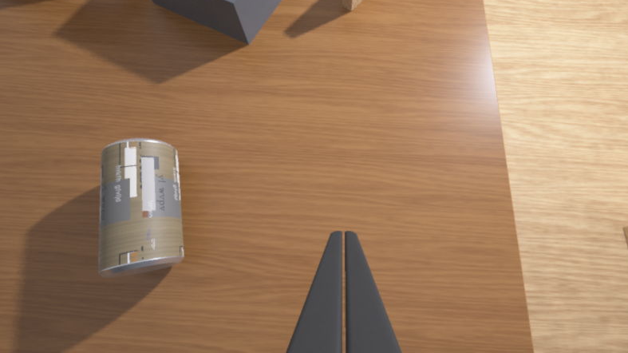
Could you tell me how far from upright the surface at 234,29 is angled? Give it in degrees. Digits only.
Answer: 0
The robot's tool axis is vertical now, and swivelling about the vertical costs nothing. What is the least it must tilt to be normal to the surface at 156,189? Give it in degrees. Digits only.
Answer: 50
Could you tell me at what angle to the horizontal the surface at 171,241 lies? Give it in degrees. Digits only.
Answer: 71
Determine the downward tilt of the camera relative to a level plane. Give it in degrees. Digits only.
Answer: 74
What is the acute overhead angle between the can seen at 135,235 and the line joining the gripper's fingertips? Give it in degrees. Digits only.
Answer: 77
